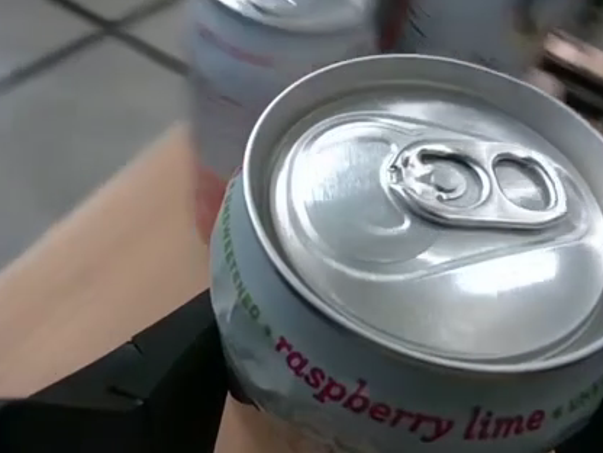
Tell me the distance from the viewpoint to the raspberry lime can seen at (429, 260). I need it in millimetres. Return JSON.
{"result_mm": 68}

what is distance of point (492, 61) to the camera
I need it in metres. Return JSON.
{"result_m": 0.170}

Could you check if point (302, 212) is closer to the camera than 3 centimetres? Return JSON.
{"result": false}

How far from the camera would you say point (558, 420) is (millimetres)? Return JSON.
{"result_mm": 63}

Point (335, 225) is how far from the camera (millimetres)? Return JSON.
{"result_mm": 70}

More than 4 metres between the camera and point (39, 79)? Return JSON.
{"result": false}

